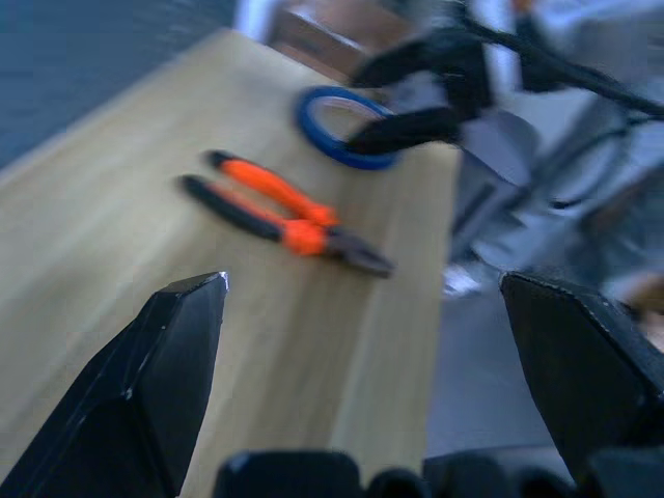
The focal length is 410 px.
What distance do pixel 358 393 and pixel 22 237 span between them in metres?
0.202

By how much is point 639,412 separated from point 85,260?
0.243 meters

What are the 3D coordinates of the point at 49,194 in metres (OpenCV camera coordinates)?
(-0.166, -0.033, 0.237)

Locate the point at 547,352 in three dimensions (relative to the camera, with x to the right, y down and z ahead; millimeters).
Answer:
(44, 21, 83)

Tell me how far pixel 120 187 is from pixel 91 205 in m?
0.023

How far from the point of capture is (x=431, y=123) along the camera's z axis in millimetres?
307

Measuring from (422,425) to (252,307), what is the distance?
0.119m

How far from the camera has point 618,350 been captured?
0.065m

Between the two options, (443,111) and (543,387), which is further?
(443,111)

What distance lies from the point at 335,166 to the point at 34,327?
0.809 ft

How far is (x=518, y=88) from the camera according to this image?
0.273 metres

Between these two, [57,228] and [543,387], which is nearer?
[543,387]

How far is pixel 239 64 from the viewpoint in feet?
1.315

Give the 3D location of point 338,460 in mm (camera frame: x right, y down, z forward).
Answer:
(1, 27, 52)

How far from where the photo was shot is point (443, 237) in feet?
1.139

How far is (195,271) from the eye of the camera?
0.242m

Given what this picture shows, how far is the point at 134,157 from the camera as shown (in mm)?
280

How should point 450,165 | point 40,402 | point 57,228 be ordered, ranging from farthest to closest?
point 450,165 > point 57,228 > point 40,402

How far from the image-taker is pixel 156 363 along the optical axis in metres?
0.065

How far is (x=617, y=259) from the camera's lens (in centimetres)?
99.0

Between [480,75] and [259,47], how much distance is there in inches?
10.41

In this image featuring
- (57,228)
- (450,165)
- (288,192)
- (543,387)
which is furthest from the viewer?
(450,165)

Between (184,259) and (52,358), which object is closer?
(52,358)
